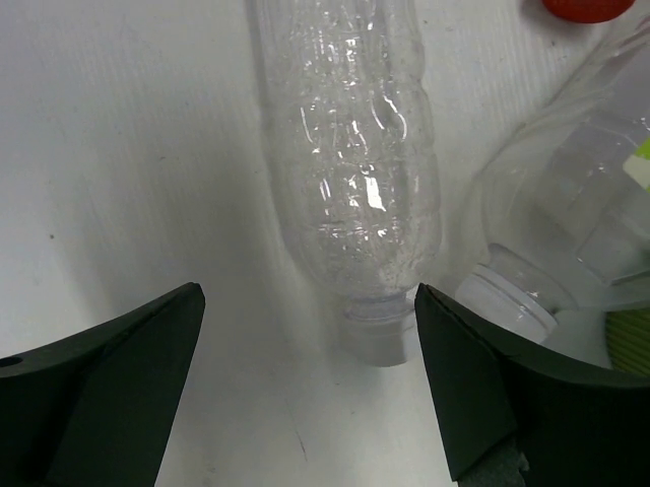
lateral correction for the white cap near (485, 293) ... right
sensor-to-white cap near (485, 293) distance (millimetres) ... 157
the bottle near (348, 109) observed depth (millimetres) ... 200
sideways offset of the bottle near (348, 109) from fingertips (millimetres) ... 17 to the right
